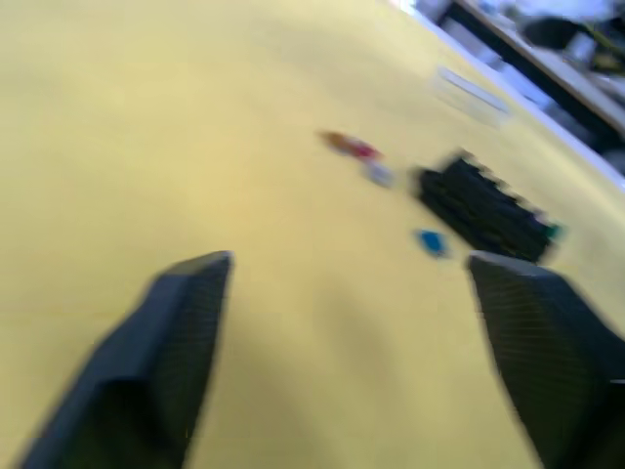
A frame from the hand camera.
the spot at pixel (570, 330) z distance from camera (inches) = 2.5
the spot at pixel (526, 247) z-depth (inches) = 9.6
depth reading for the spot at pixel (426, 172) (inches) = 10.4
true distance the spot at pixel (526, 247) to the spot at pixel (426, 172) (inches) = 3.2
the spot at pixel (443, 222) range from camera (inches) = 10.2
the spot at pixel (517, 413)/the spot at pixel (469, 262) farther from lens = spot at pixel (469, 262)
